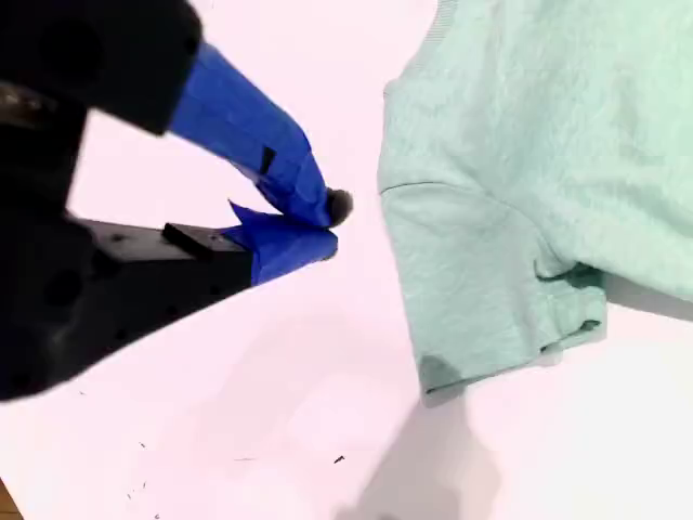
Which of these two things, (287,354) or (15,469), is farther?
(15,469)

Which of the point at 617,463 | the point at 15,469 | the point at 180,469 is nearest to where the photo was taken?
the point at 617,463

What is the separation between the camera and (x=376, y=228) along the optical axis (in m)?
0.206

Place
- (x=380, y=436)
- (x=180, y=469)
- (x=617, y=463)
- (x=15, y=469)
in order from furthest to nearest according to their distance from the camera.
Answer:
(x=15, y=469) > (x=180, y=469) > (x=380, y=436) > (x=617, y=463)

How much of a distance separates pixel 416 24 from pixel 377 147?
0.072 metres

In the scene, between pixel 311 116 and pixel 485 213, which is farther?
pixel 311 116

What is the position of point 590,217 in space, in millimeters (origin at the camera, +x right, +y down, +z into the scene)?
(70, -12, 150)

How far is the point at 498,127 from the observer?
0.576ft

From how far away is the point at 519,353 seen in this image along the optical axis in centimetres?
15.1

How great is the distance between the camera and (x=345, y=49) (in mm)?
263

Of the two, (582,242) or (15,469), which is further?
(15,469)

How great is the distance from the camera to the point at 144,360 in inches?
11.46

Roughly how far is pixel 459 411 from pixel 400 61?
17.8 centimetres

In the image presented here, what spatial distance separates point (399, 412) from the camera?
6.74 inches

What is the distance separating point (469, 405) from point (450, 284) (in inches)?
1.83

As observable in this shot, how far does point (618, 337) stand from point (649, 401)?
0.063ft

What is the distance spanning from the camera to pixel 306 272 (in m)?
0.225

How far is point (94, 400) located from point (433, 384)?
0.256 meters

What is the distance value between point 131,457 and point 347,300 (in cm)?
17.3

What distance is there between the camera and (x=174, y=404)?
25.8cm

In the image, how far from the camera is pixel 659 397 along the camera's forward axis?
125 mm

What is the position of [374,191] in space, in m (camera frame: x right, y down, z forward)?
(0.002, -0.030, 0.214)

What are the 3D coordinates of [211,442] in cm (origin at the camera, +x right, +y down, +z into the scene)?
(-7.7, 10.3, 23.0)
